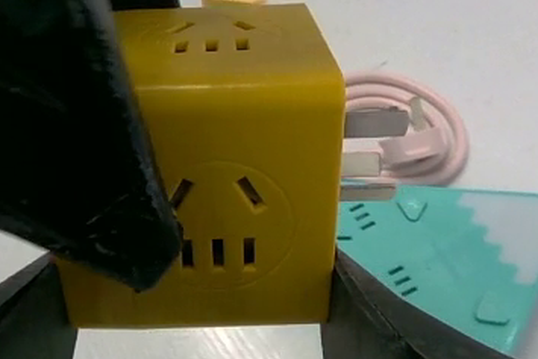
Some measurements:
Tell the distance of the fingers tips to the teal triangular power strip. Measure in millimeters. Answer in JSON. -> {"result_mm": 190}
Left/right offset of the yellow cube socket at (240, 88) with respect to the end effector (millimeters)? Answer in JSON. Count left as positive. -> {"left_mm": -9}
